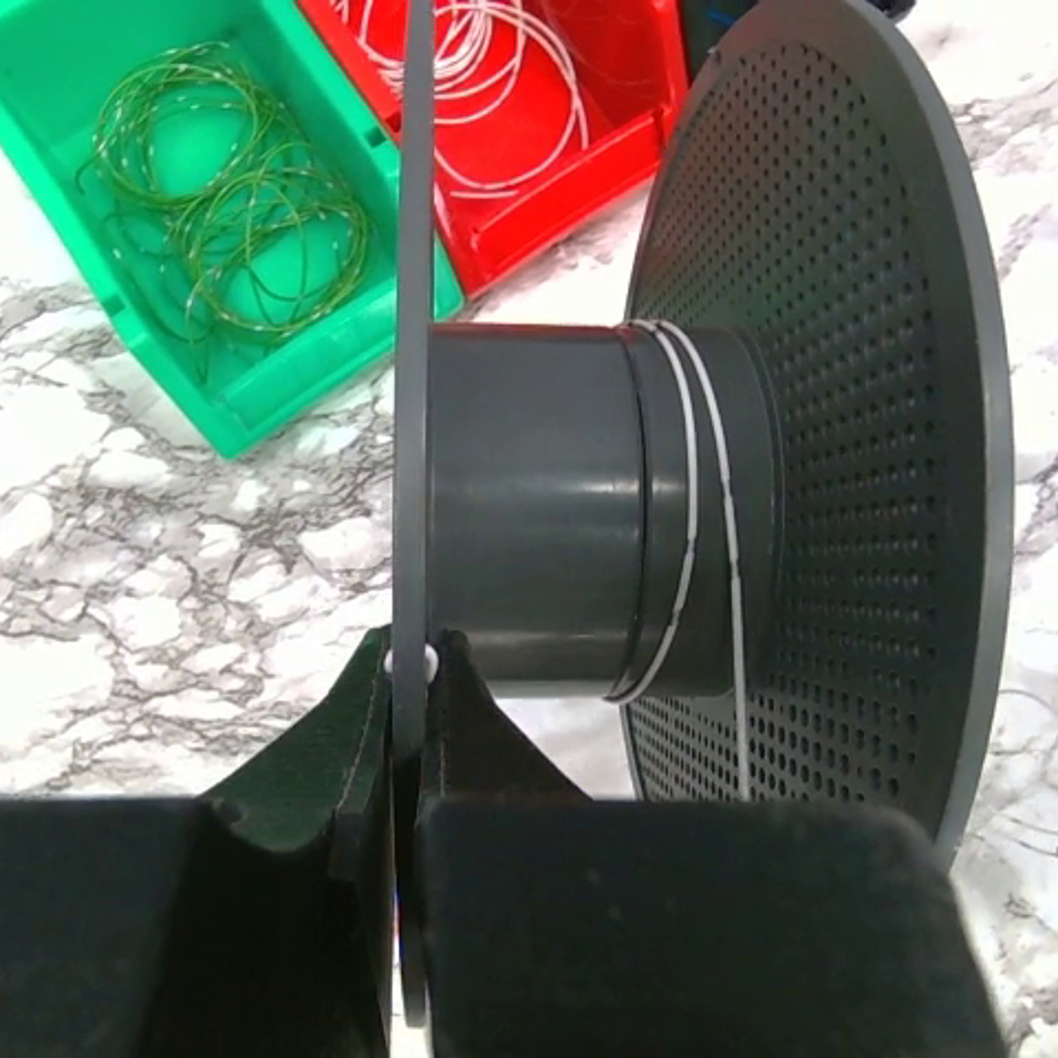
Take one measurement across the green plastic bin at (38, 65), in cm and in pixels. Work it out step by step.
Physical size ~ 12.0 cm
Opposite edges: (68, 253), (345, 75)
Size in pixels = sqrt((345 - 68)**2 + (253 - 75)**2) = 329 px
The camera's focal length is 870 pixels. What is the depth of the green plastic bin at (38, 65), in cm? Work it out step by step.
Distance = focal length * physical size / size in pixels = 870 * 12.0 / 329 = 31.7 cm
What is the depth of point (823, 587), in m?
0.140
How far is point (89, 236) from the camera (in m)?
0.311
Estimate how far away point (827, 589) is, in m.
0.138
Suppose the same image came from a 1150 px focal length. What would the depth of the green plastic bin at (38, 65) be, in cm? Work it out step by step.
Distance = focal length * physical size / size in pixels = 1150 * 12.0 / 329 = 41.9 cm
